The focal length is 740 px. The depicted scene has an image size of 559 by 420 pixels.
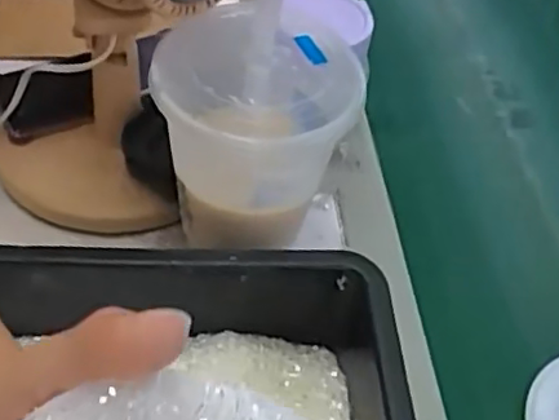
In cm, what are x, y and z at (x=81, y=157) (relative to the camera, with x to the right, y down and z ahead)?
(-14.8, -3.9, 53.8)

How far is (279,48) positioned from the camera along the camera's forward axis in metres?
0.410

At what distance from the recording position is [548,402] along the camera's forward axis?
18.75 inches

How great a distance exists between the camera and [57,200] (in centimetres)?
51.1

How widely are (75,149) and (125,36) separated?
0.115 m

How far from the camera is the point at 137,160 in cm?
49.2

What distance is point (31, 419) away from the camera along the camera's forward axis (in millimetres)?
203

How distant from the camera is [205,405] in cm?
19.3

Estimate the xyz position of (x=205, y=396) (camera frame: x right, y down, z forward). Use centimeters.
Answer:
(-2.0, 4.8, 19.2)

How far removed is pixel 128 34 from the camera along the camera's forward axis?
0.462 meters

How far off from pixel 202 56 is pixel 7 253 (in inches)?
5.93

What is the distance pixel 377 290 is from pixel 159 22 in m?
0.210

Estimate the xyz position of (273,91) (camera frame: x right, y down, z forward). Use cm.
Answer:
(-0.5, -6.3, 38.9)

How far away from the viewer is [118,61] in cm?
49.3

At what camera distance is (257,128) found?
37.1 cm
